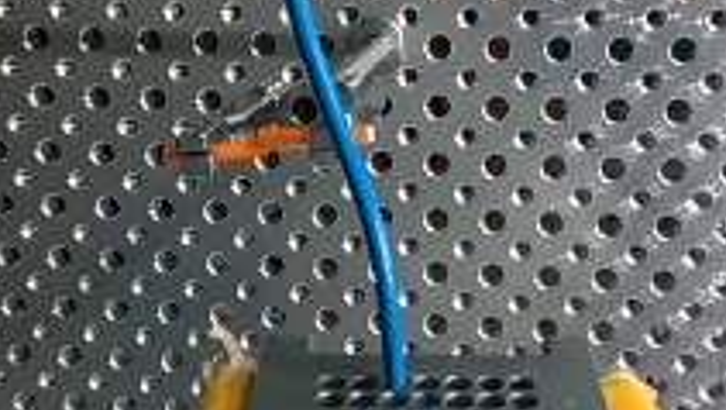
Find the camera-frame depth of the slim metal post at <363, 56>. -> Roughly 30.8 cm from the viewpoint.
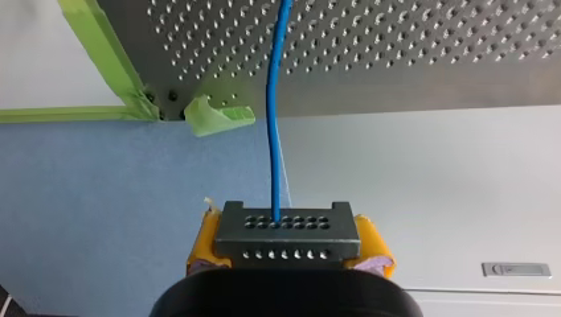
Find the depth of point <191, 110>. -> Roughly 46.5 cm from the viewpoint.
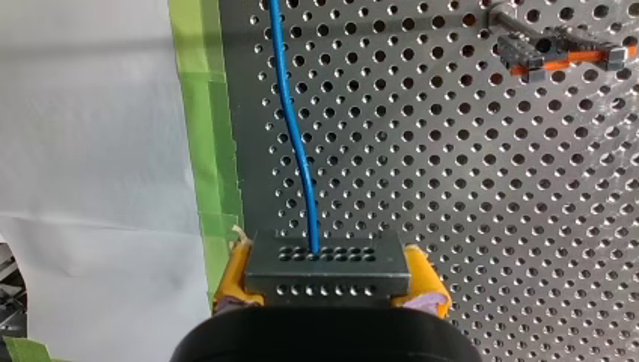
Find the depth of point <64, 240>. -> Roughly 47.9 cm from the viewpoint.
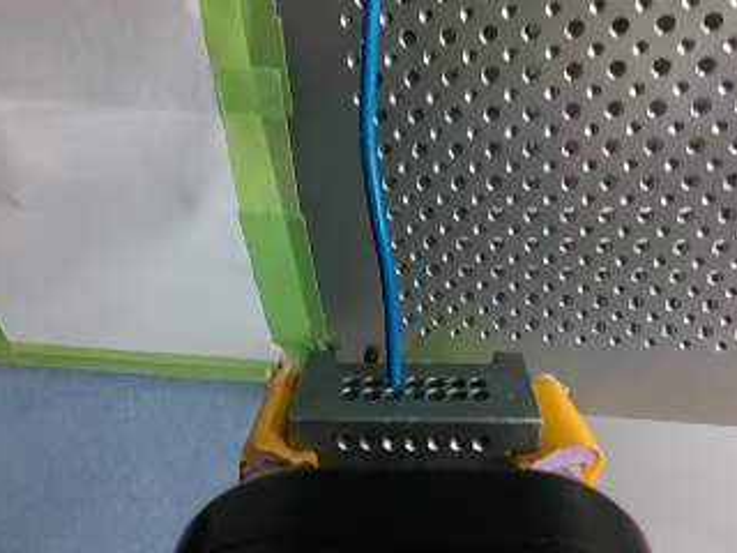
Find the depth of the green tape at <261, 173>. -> Roughly 41.5 cm from the viewpoint.
